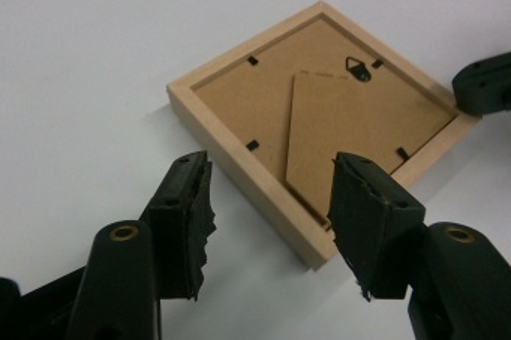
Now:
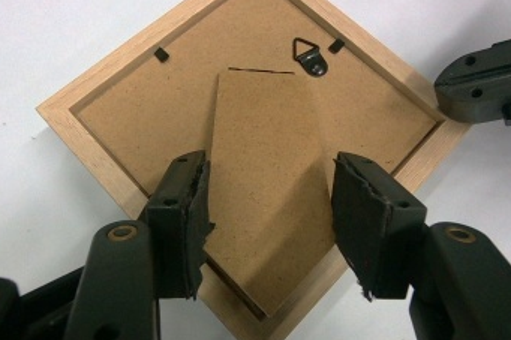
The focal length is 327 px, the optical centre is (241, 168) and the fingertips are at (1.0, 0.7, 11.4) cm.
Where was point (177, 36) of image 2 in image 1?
[264, 50]
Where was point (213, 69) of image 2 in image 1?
[289, 72]
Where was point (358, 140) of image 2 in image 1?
[395, 124]
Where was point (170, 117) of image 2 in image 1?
[259, 100]
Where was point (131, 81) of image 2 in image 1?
[231, 75]
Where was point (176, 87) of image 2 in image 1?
[263, 81]
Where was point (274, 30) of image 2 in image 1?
[332, 51]
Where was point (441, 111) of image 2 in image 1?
[457, 108]
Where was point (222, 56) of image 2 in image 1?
[295, 64]
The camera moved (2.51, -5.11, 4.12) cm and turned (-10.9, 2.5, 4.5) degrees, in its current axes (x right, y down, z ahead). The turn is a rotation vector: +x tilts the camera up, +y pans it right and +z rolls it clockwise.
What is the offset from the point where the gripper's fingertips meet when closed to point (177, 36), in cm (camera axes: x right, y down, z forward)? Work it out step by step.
Same point in image 1: (264, 50)
Lens distortion: small
Without the rotation = (264, 50) rotated by (10.9, -2.5, -4.5) degrees = (238, -27)
Shift in y = -27 - 36 = -63 px
Pixels from centre = -27 - 168 = -195 px
Depth = (focal length * move down - pixels from centre * move ahead) / shift = (327 * (-5.11) - (-195) * 4.12) / (-63) = (-1670.97 - (-803.4)) / (-63) = -867.57 / (-63) = 13.8 cm
Right of the camera = (x - centre x) * depth / focal length = (177 - 241) * 13.8 / 327 = -2.7 cm
Down from the camera = (y - centre y) * depth / focal length = (36 - 168) * 13.8 / 327 = -5.6 cm
Offset = (right, down, depth) - fingertips = (-2.7, -5.6, 13.8) - (1.0, 0.7, 11.4) = (-3.7, -6.3, 2.4) cm
Between the fingers? no
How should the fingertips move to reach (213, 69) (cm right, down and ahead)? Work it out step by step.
Same point in image 1: (289, 72)
Lens distortion: small
Without the rotation = (289, 72) rotated by (10.9, -2.5, -4.5) degrees = (267, -3)
Shift in y = -3 - 69 = -72 px
Pixels from centre = -3 - 168 = -171 px
Depth = (focal length * move down - pixels from centre * move ahead) / shift = (327 * (-5.11) - (-171) * 4.12) / (-72) = (-1670.97 - (-704.52)) / (-72) = -966.45 / (-72) = 13.4 cm
Right of the camera = (x - centre x) * depth / focal length = (213 - 241) * 13.4 / 327 = -1.1 cm
Down from the camera = (y - centre y) * depth / focal length = (69 - 168) * 13.4 / 327 = -4.1 cm
Offset = (right, down, depth) - fingertips = (-1.1, -4.1, 13.4) - (1.0, 0.7, 11.4) = (-2.1, -4.8, 2.0) cm
Between the fingers? no
